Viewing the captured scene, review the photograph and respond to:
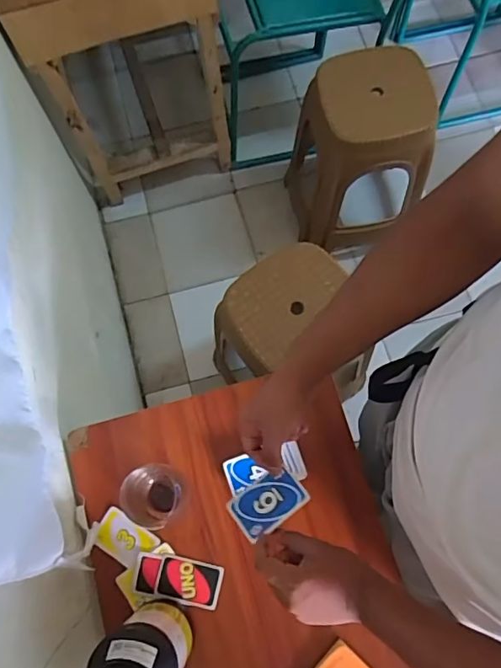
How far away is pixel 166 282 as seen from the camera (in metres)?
1.601

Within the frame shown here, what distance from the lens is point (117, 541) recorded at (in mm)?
677

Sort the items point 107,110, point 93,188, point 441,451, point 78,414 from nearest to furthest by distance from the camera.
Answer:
1. point 441,451
2. point 78,414
3. point 93,188
4. point 107,110

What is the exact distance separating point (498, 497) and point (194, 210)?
1.499 metres

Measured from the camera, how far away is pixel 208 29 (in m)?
1.218

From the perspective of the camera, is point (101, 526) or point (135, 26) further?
point (135, 26)

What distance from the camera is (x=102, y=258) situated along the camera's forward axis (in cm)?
155.0

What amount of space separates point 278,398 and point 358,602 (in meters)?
0.217

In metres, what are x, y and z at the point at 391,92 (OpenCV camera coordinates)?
(0.356, -0.605, 1.332)

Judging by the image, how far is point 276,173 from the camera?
1.718 meters

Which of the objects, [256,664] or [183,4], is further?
[183,4]

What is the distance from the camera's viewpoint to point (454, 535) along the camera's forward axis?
15.84 inches

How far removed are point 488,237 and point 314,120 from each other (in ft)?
3.578

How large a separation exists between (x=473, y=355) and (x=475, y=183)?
132mm

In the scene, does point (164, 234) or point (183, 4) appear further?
point (164, 234)

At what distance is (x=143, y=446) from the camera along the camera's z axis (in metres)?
0.704

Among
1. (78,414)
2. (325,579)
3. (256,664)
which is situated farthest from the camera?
(78,414)

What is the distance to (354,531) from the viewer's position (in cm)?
73.0

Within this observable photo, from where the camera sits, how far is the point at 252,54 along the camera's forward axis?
70.95 inches

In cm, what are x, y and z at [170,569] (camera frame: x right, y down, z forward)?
(-11.0, 32.5, 66.6)

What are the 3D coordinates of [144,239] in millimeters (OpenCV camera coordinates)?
(-344, -301, 1649)

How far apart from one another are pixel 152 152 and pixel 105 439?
1.112m

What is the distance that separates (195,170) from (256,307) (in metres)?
0.785
